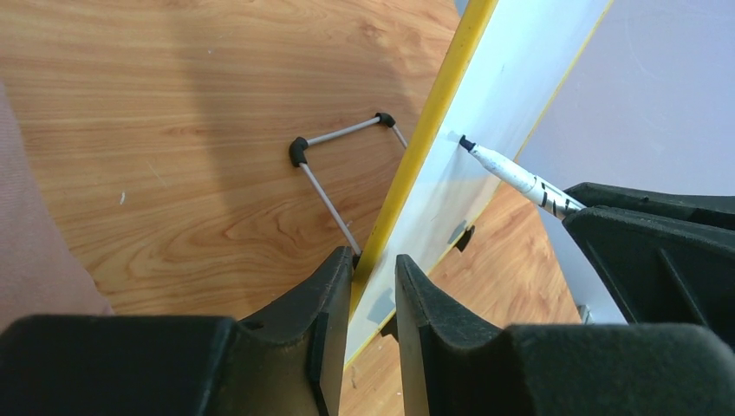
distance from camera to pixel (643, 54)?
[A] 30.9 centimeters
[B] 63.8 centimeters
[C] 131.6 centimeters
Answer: [B] 63.8 centimeters
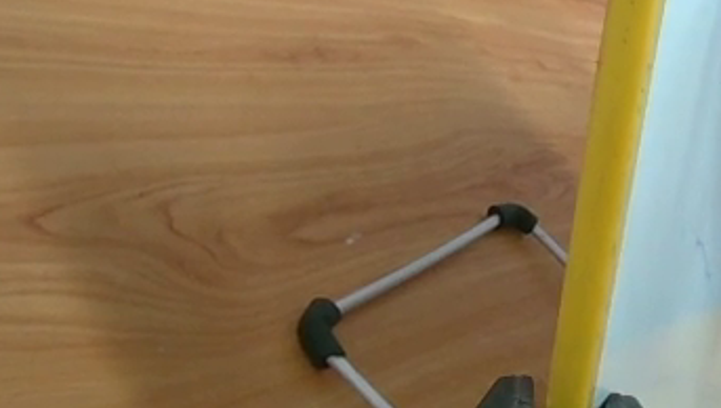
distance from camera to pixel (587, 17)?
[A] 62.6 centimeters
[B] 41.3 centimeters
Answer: [A] 62.6 centimeters
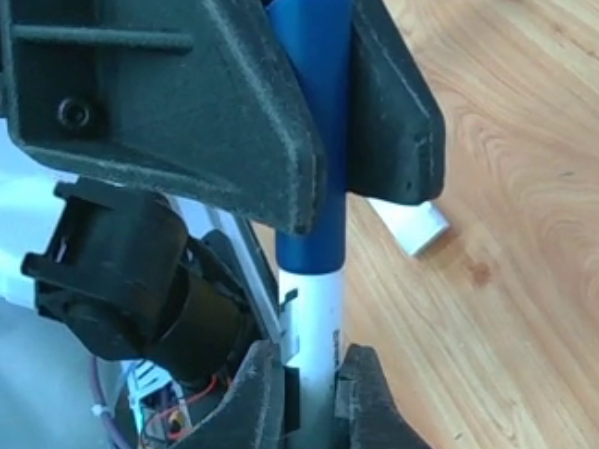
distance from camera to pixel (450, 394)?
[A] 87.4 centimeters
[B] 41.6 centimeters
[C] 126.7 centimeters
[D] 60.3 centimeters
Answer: [B] 41.6 centimeters
